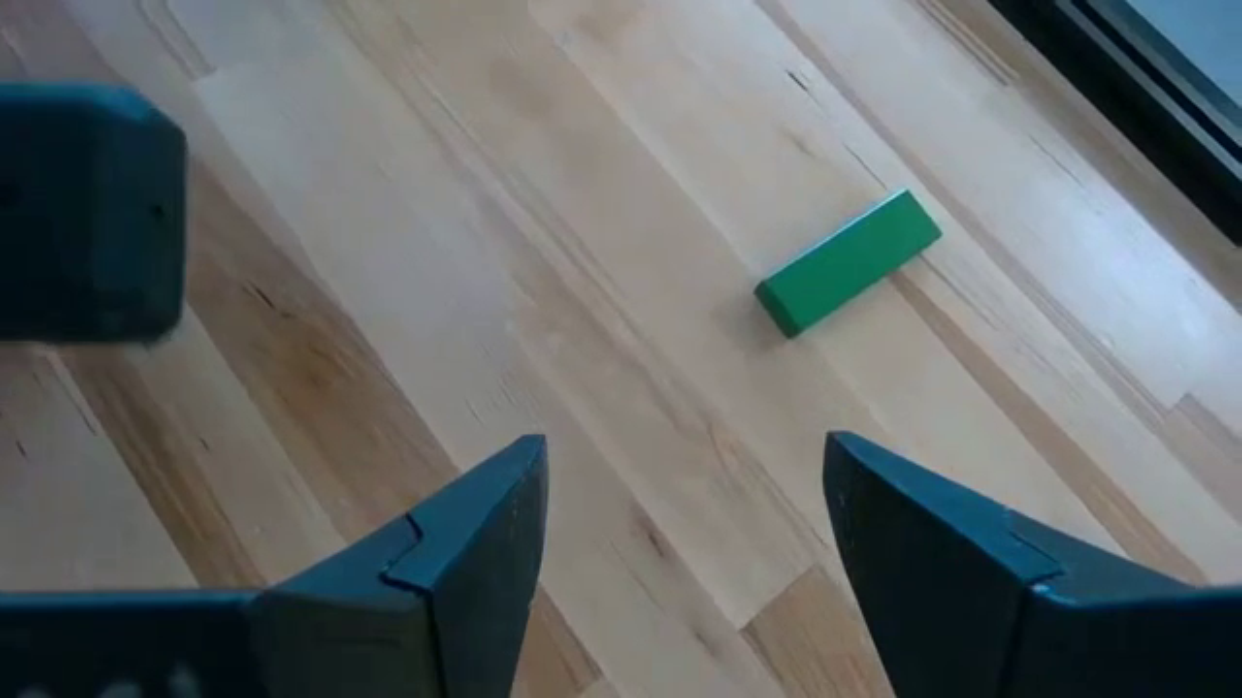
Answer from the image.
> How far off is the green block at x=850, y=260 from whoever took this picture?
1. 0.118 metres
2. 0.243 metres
2. 0.243 metres
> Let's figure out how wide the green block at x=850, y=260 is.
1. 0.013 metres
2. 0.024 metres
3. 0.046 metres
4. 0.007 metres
2. 0.024 metres
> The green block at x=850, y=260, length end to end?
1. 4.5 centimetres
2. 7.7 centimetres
2. 7.7 centimetres
